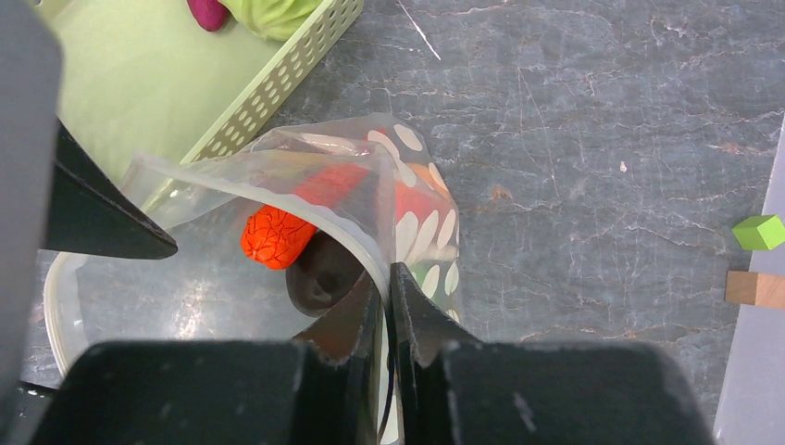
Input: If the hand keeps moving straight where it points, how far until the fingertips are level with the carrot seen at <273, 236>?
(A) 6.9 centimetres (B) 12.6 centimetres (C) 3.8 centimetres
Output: (A) 6.9 centimetres
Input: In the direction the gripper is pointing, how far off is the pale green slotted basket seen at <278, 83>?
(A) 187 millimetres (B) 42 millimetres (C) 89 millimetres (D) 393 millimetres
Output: (A) 187 millimetres
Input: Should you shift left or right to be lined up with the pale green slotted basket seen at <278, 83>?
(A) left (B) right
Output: (A) left
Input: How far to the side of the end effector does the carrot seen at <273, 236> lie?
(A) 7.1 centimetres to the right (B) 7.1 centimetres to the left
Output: (B) 7.1 centimetres to the left
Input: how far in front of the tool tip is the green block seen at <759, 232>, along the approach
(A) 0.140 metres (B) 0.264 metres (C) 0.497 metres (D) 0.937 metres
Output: (A) 0.140 metres
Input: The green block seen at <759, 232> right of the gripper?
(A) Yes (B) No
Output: (A) Yes
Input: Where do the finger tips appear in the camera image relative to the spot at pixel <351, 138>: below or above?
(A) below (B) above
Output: (A) below
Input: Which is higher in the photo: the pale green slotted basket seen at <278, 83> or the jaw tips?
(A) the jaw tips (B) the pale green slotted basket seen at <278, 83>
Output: (B) the pale green slotted basket seen at <278, 83>
